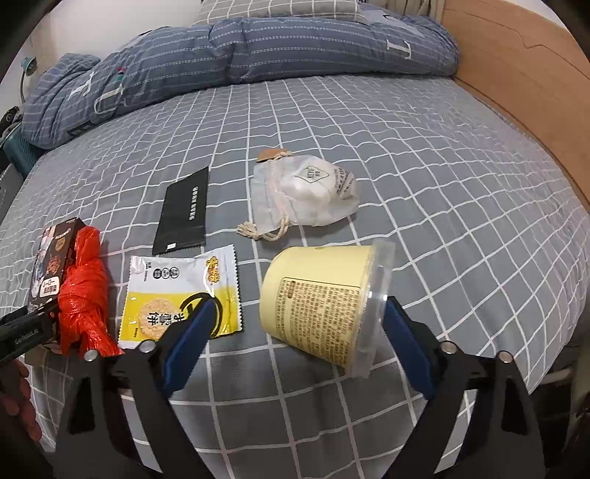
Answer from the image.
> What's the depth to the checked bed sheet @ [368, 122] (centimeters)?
35.4 centimeters, roughly.
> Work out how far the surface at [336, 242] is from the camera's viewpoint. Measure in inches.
8.1 inches.
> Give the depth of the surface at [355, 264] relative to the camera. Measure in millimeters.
It's about 113 millimeters away.
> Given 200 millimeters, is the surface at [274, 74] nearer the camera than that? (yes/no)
No
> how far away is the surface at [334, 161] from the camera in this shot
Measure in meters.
Estimated at 0.275 meters.
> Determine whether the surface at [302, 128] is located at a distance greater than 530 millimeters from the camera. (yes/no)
No
